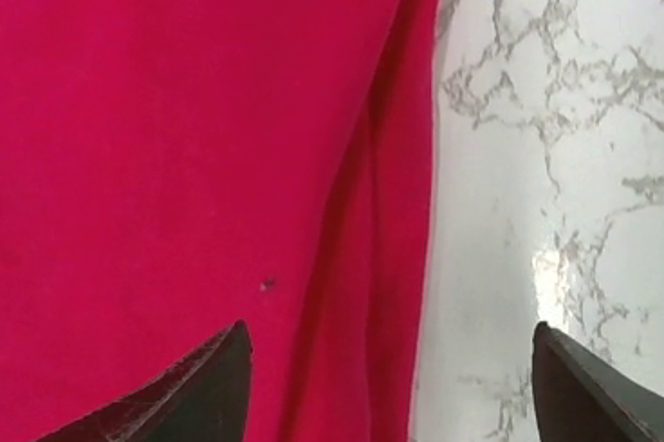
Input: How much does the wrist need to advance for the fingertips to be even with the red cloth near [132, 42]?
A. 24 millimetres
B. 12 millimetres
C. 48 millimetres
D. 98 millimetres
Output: D. 98 millimetres
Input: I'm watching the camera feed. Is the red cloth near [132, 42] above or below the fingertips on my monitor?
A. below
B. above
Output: B. above
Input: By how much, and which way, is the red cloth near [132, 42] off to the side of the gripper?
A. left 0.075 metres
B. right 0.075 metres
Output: A. left 0.075 metres
